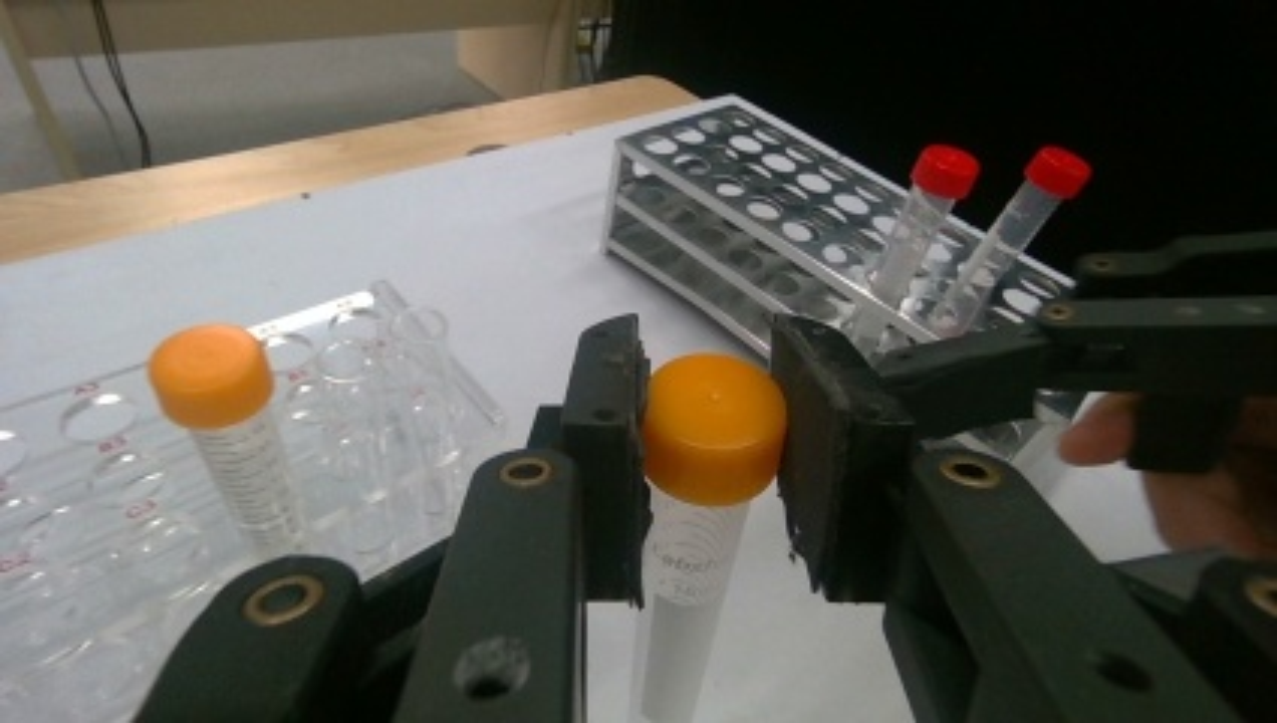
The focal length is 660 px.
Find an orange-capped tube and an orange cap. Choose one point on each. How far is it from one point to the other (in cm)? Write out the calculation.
Orange-capped tube: at (209, 369), depth ≈ 12.9 cm
Orange cap: at (715, 402), depth ≈ 9.5 cm
Offset in the image plane ≈ 9.7 cm
Depth offset = 12.9 - 9.5 = 3.4 cm
Total distance = √(offset in the image plane² + depth offset²) = √(9.7² + 3.4²) = 10.3 cm
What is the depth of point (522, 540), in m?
0.062
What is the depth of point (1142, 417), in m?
0.158
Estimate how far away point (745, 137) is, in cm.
37.0
